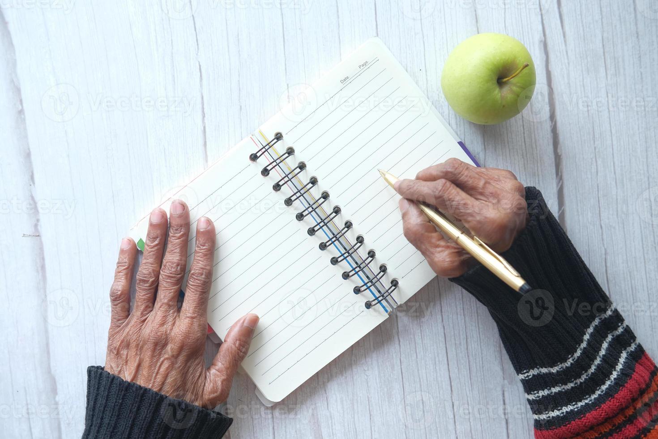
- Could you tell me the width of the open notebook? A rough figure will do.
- The open notebook: about 205 mm.
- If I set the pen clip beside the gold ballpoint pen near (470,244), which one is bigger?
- The gold ballpoint pen.
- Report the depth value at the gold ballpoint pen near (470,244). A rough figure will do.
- Roughly 450 mm.
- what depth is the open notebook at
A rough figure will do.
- Somewhere near 517 mm.
